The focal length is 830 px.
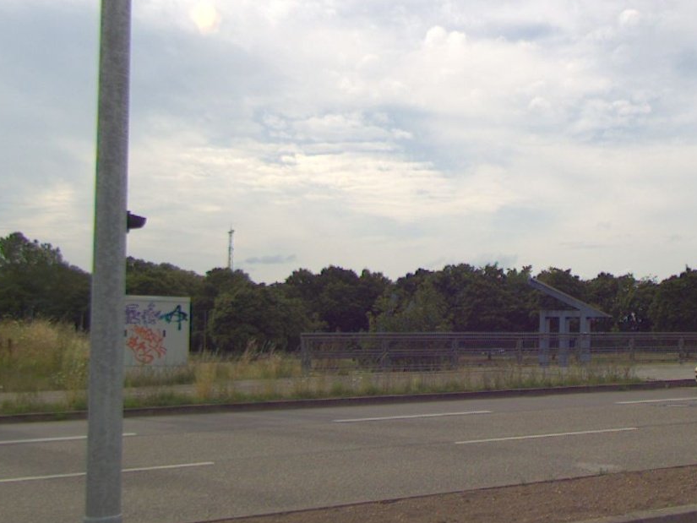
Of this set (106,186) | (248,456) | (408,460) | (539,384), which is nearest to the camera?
(106,186)

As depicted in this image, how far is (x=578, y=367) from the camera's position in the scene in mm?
20082

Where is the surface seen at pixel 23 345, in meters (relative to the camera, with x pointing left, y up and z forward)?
(8.24, -2.15, 23.08)

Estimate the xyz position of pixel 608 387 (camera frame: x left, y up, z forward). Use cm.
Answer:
(-605, -281, 1855)

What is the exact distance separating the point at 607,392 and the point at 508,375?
2872 mm

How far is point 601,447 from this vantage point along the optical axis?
9088mm

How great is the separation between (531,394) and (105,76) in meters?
13.9

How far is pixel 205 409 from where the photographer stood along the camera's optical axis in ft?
51.7

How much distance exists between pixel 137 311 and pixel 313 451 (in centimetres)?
1331

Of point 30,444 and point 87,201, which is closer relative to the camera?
point 87,201

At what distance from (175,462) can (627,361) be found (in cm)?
1470

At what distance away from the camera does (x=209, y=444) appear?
1066cm

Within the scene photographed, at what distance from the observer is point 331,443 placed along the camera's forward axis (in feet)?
32.7

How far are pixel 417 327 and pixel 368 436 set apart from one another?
41.3ft

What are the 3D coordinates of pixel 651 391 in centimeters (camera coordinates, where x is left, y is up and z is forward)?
(-645, -266, 1684)

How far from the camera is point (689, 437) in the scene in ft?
31.8

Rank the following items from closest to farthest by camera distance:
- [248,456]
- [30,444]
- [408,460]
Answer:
[408,460], [248,456], [30,444]

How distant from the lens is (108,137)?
15.4ft

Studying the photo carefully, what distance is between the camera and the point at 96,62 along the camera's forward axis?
4705mm

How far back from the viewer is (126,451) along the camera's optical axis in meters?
9.96

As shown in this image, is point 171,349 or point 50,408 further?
point 171,349

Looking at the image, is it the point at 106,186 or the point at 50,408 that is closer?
the point at 106,186

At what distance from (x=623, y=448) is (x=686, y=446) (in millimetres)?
703
